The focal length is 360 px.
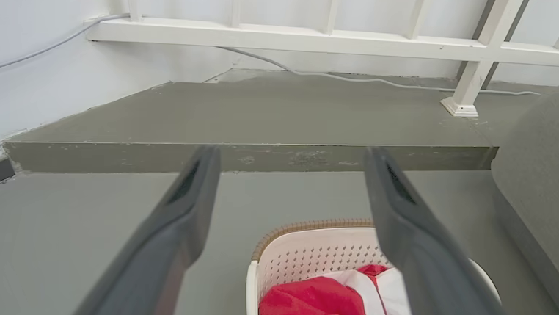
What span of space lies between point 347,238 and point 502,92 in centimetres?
82.8

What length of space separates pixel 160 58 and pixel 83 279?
1.687 feet

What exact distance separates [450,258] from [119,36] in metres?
0.754

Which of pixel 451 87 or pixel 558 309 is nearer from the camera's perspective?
pixel 558 309

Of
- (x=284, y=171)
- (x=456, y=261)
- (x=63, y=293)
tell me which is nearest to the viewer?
(x=456, y=261)

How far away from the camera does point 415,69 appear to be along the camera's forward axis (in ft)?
3.450

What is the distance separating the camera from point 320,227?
1.690 feet

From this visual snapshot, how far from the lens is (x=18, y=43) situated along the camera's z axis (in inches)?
23.23

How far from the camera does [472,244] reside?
681mm

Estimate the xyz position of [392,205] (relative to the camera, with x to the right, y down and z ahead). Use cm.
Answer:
(2.7, 1.1, 8.5)

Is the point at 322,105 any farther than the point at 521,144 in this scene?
Yes

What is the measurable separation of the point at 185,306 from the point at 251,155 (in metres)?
0.322

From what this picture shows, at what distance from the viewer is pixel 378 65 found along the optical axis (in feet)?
3.357

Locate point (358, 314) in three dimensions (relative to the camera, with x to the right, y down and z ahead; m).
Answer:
(0.106, 0.209, 0.485)

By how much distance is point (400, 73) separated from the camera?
3.459 feet

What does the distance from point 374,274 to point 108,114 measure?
61.8 cm

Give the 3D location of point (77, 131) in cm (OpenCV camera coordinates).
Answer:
(-40.6, -5.3, 71.2)

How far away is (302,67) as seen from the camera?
101.9cm

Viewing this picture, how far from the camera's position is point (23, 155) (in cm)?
68.6

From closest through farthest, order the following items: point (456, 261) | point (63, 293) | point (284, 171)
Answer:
point (456, 261)
point (63, 293)
point (284, 171)

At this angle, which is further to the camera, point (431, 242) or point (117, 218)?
point (117, 218)

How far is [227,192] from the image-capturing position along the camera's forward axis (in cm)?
72.7

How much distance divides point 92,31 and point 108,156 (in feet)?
0.804
